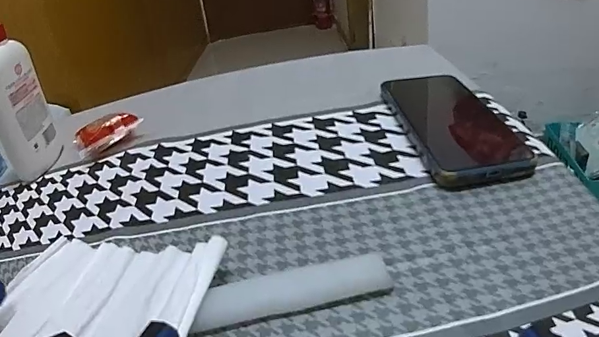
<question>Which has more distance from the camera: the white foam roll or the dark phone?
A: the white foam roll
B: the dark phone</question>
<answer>B</answer>
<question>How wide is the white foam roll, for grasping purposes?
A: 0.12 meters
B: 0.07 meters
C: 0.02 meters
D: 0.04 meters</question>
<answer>C</answer>
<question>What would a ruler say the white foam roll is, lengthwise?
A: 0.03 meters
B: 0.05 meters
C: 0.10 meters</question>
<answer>C</answer>
